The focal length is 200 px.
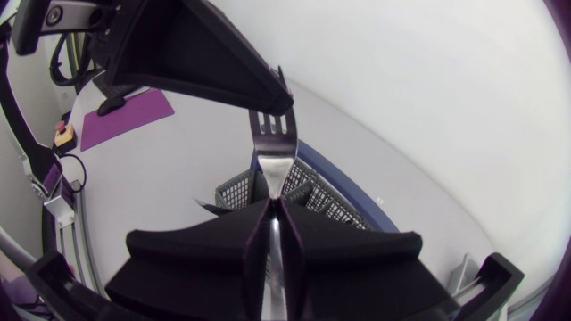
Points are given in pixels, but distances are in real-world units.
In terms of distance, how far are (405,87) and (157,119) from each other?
2.629 feet

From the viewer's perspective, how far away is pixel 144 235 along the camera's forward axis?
1.57 inches

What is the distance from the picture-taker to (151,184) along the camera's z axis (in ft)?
1.258

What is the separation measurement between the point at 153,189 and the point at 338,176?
382 millimetres

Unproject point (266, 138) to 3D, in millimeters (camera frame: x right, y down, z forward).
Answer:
(-6, -6, 108)

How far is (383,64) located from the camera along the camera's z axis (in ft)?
1.887

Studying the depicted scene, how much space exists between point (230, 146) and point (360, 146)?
39.9cm

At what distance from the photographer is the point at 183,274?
0.038 metres

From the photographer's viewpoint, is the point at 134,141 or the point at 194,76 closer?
the point at 194,76

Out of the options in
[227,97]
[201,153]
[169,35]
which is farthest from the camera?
[201,153]

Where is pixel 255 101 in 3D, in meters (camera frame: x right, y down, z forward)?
(-0.010, -0.023, 0.092)

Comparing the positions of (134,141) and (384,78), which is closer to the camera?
(134,141)

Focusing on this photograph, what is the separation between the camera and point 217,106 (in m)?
0.652

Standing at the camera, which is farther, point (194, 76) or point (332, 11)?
point (332, 11)

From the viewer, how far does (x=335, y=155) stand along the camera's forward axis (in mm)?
556

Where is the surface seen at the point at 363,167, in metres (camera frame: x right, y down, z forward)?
(0.243, 0.048, 0.537)

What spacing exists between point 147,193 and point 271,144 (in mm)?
388

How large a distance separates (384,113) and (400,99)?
0.084m

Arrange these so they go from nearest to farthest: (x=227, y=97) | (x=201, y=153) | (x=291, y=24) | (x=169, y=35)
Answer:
(x=169, y=35) → (x=227, y=97) → (x=201, y=153) → (x=291, y=24)

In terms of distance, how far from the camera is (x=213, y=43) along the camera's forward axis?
7.4 centimetres

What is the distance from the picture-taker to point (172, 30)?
0.215ft

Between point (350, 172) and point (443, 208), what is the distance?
0.350 m

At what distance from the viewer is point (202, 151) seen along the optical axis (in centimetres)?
48.7
